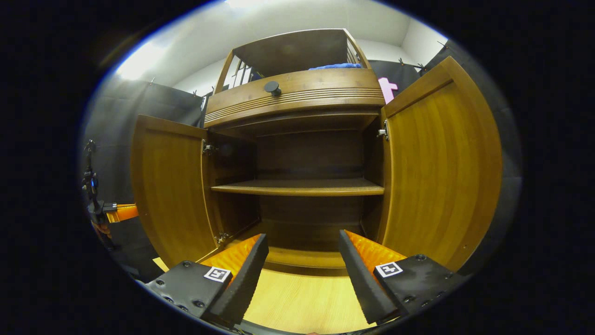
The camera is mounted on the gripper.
Measure how far the surface at 220,187 and the surface at 390,261 are from each other. Measure in centimeters. Reply in plain English.

A string stretched from the surface at 220,187 to the surface at 390,261 would measure 49.1cm.

Between the surface at 203,86 and the surface at 220,187, which is further from where the shot was taken? Reply in plain English.

Of the surface at 220,187 and the surface at 203,86, the more distant from the viewpoint is the surface at 203,86.

Which of the two, the surface at 390,261 or the surface at 261,136, is further from the camera? Reply in plain English.

Between the surface at 261,136 and the surface at 390,261, the one that lies farther from the camera is the surface at 261,136.

